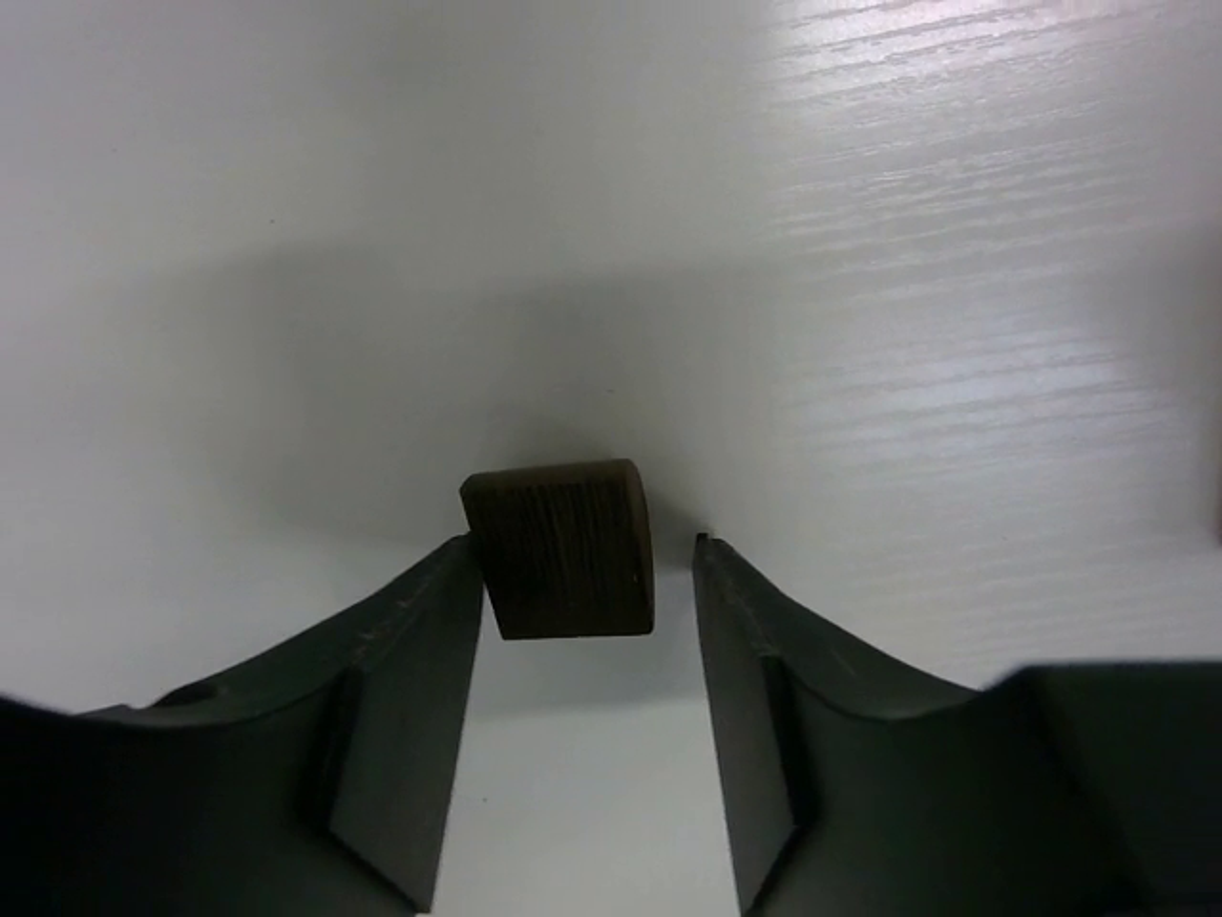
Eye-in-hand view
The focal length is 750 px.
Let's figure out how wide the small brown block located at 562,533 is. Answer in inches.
approximately 1.2 inches

